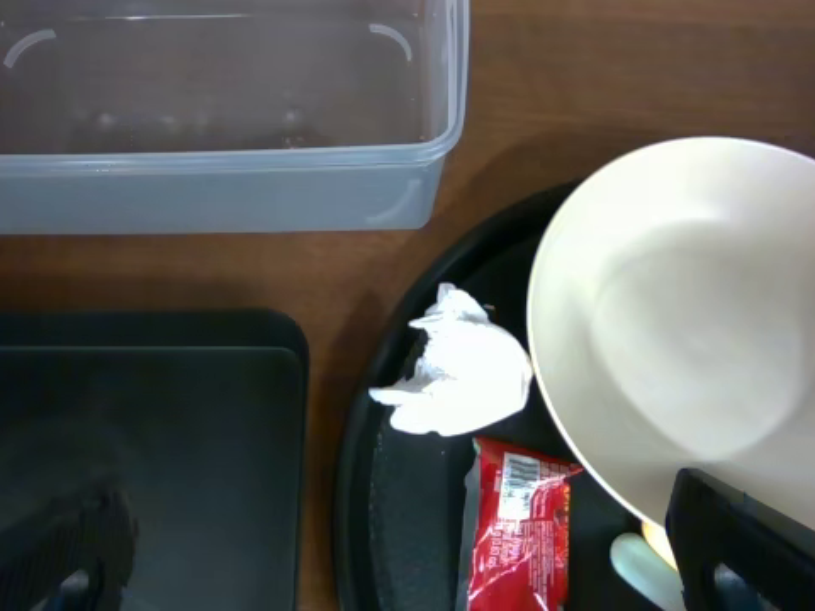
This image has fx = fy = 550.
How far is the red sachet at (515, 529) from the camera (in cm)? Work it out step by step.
Real size: about 5.0 cm
Edge pixels: (464, 523), (567, 535)
Size in pixels = sqrt((567 - 464)^2 + (535 - 523)^2) = 104 px
Depth = focal length * real size / size in pixels = 550 * 5.0 / 104 = 26.4 cm
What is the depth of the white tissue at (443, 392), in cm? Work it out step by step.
Real size: about 6.6 cm
Edge pixels: (412, 431), (498, 326)
Size in pixels = sqrt((498 - 412)^2 + (431 - 326)^2) = 136 px
Depth = focal length * real size / size in pixels = 550 * 6.6 / 136 = 26.7 cm
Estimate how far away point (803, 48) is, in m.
0.367
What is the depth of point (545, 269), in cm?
27.6
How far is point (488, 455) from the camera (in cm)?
27.1
